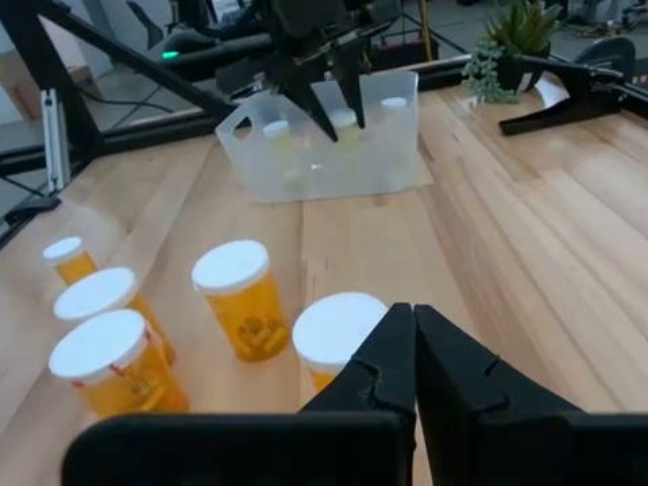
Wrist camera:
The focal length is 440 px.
1. left or right of the jaws: the white cap near [334, 324]
Answer in JSON.
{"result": "left"}
2. How far forward must the end effector still travel before its fingertips come level with the white cap near [334, 324]? Use mm. Answer in JSON.
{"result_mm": 78}
